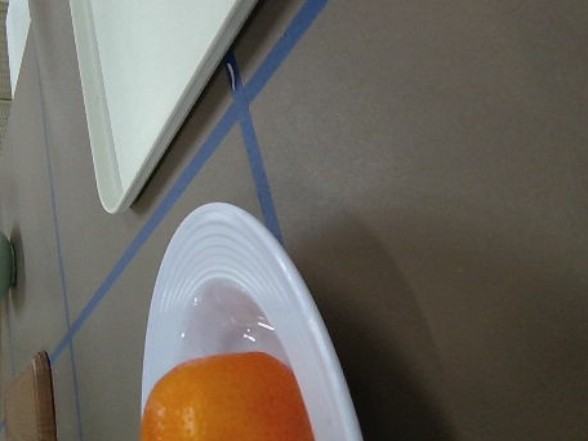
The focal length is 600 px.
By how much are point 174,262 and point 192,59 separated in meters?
0.123

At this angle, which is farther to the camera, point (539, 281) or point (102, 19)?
point (102, 19)

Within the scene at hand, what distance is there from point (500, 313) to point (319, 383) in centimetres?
5.3

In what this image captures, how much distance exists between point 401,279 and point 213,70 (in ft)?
0.495

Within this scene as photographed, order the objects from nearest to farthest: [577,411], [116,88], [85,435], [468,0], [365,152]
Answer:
[577,411] < [468,0] < [365,152] < [116,88] < [85,435]

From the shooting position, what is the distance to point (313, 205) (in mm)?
232

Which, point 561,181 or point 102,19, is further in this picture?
point 102,19

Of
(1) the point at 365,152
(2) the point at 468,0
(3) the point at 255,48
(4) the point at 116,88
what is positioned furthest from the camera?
(4) the point at 116,88

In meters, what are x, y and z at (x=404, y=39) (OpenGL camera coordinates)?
(0.035, 0.057, -0.189)

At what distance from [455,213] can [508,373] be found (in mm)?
46

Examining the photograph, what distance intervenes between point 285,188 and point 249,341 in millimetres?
64

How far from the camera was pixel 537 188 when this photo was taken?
0.151 m

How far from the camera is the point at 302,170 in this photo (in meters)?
0.238

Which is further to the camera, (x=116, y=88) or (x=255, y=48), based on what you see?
(x=116, y=88)

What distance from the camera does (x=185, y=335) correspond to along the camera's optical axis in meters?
0.255

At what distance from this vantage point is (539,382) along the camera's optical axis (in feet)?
0.498

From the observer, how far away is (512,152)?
0.516 feet

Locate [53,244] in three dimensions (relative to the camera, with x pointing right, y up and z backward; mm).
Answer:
(-259, -26, -635)

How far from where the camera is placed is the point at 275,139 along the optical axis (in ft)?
0.836

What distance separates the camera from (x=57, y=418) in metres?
0.646

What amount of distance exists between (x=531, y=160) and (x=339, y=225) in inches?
3.16

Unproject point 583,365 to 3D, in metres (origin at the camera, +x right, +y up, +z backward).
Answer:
(0.068, -0.034, -0.142)

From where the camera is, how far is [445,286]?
6.96 inches
